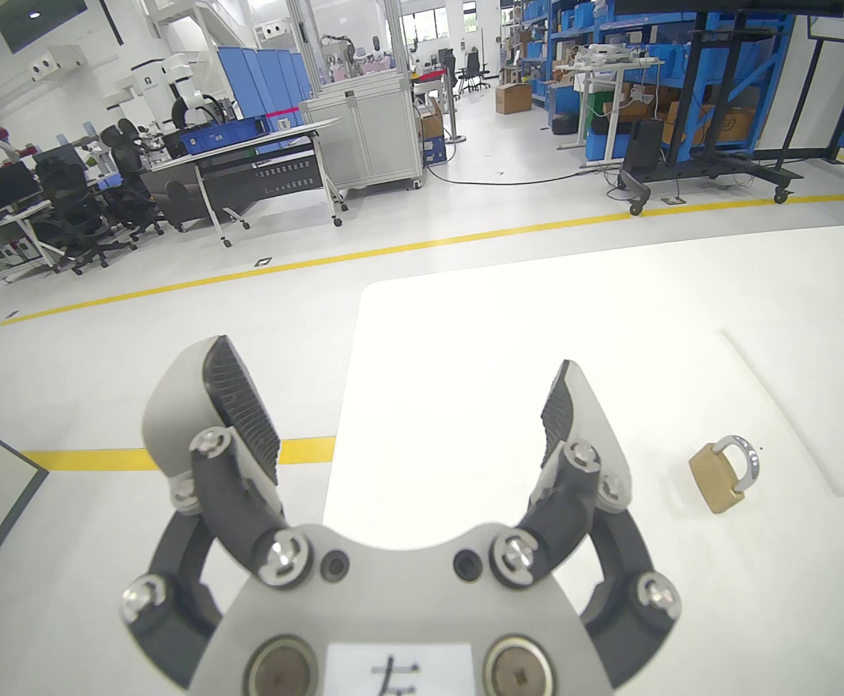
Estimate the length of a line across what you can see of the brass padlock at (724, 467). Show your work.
Physical size: about 4.4 cm
Edges: (710, 443), (743, 498)
Size in the image = sqrt((743 - 710)^2 + (498 - 443)^2) = 64 px
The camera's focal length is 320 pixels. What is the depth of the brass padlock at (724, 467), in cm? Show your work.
Distance from the camera = focal length * physical size / size in the image = 320 * 4.4 / 64 = 22.0 cm
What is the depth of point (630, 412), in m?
0.30
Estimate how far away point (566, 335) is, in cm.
37.6
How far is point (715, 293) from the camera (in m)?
0.38
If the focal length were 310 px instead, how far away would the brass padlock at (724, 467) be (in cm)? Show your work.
Distance from the camera = focal length * physical size / size in the image = 310 * 4.4 / 64 = 21.3 cm
